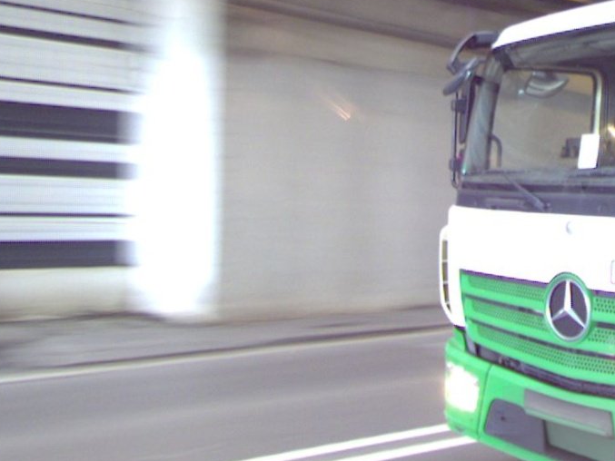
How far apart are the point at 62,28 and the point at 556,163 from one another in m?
7.70

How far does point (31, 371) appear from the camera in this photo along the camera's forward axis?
8125mm

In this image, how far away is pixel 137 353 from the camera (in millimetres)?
8712

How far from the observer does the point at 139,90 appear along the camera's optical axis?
37.5 feet

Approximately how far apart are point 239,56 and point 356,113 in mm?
1694

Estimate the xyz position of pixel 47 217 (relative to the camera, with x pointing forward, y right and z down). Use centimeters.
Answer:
(1091, -289, -15)

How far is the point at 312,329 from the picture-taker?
32.2 ft

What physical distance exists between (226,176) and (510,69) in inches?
221

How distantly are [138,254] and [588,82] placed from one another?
7115 millimetres

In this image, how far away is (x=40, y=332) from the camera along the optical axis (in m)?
9.66

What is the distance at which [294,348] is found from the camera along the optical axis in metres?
9.00

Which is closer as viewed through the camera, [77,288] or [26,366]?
[26,366]

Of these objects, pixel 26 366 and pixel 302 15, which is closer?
pixel 26 366

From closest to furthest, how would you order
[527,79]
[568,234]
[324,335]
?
[568,234] < [527,79] < [324,335]

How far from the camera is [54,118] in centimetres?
1090

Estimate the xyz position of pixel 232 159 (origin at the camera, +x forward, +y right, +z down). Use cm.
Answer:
(1035, -80, -77)

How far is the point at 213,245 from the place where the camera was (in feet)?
33.7

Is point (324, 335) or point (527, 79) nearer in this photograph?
point (527, 79)

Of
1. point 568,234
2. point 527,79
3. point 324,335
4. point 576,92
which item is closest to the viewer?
point 568,234

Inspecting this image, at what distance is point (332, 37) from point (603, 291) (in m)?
7.41

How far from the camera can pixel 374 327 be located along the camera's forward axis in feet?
33.0

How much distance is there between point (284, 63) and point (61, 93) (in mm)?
2568

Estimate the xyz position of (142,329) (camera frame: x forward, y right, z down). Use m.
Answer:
(9.74, -1.65, 0.99)
